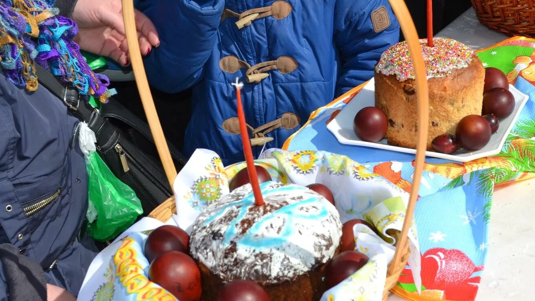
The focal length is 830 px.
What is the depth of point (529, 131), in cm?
107.4
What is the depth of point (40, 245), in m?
1.05
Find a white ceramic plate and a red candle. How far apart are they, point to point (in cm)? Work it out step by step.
White ceramic plate: at (458, 157), depth ≈ 101.1 cm
Red candle: at (247, 147), depth ≈ 78.2 cm
Offset in the image plane ≈ 23.2 cm
Depth offset = 101.1 - 78.2 = 22.9 cm
Straight-line distance = √(offset in the image plane² + depth offset²) = √(23.2² + 22.9²) = 32.6 cm
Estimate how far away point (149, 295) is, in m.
0.77
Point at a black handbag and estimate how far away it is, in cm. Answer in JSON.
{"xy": [121, 142], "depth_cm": 114.2}
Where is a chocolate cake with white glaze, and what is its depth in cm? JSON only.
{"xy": [267, 242], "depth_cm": 78.6}
